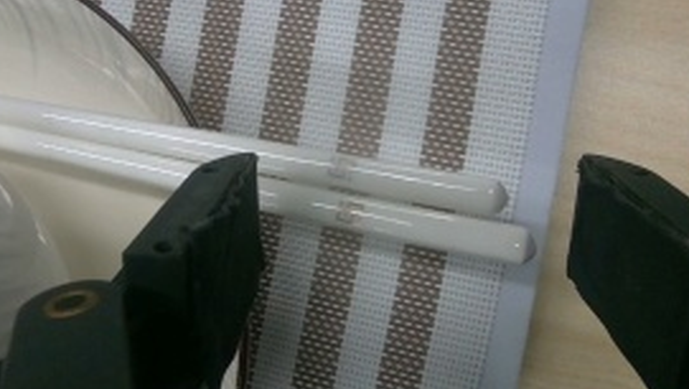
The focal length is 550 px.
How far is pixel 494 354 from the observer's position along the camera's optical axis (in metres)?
0.148

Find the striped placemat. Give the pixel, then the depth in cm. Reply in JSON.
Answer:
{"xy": [362, 1], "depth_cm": 14.9}

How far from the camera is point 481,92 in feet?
0.475

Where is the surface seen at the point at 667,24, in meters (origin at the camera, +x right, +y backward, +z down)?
(0.092, -0.150, -0.048)

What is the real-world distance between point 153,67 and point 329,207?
0.180 feet

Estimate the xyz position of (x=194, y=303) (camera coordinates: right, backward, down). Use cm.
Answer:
(-1.8, -7.0, 1.3)

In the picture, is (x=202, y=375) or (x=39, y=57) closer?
(x=202, y=375)

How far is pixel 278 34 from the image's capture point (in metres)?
0.154

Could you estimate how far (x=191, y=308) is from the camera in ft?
0.230

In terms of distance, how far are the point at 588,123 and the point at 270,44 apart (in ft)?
0.306

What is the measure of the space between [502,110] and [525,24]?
0.93 inches

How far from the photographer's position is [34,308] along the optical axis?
6.6 centimetres

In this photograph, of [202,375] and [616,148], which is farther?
[616,148]

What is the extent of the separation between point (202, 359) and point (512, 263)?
9.6 cm

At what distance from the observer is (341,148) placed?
0.501ft

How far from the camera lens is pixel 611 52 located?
0.153 meters

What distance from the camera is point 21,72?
0.527 feet
